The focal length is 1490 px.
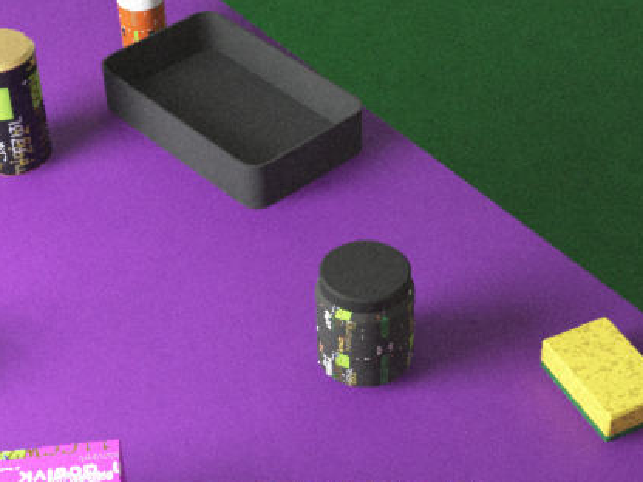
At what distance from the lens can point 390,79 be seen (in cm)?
272.9

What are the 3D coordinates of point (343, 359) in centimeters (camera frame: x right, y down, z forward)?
(1.7, 9.0, 113.2)

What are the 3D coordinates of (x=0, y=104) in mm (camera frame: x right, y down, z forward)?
(-281, -120, 1303)

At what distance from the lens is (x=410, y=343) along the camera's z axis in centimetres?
114.7

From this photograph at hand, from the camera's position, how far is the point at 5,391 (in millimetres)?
1159

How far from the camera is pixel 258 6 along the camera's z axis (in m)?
2.924

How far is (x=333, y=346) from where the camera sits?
1.131 metres

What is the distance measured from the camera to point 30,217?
1.317 meters

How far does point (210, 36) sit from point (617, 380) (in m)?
0.591

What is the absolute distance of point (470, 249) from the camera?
1.273m

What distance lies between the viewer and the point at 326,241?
50.55 inches

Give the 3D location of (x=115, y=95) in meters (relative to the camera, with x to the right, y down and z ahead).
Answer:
(-0.196, -0.139, 1.410)

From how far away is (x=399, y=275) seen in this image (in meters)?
1.110
